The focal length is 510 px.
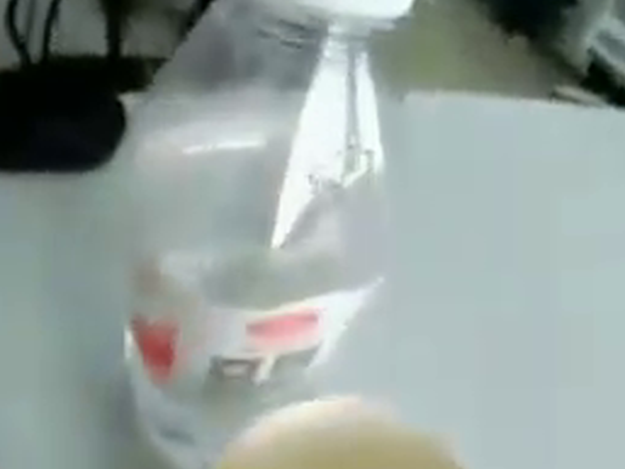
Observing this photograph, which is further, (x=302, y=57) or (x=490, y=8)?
(x=490, y=8)

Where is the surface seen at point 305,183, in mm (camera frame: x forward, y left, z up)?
(80, 1, 8)

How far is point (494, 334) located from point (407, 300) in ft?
0.165

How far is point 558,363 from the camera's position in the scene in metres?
0.245

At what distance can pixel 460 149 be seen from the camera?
0.357m

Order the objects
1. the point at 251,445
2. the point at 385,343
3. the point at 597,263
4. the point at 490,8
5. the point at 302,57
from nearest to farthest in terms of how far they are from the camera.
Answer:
the point at 302,57
the point at 251,445
the point at 385,343
the point at 597,263
the point at 490,8

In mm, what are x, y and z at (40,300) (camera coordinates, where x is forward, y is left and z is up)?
(190, 111, -27)

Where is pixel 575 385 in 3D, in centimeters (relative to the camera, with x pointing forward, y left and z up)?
(23.9, -14.2, -7.4)

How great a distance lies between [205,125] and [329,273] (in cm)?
3.4

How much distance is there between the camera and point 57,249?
0.210 m

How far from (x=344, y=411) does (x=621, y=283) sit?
11.35 inches

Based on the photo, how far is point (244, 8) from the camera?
0.071 metres

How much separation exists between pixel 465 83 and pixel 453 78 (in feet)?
0.216

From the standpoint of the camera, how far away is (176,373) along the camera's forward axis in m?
0.106

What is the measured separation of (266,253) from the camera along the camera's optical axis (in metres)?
0.084

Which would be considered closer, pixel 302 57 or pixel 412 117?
pixel 302 57

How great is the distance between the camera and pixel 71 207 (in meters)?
0.229

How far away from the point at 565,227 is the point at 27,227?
0.330 m

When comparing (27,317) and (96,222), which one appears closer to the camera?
(27,317)

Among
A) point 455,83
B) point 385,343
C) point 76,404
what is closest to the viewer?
point 76,404

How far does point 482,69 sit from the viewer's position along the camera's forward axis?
97.65 inches

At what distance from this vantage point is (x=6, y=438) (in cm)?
14.8
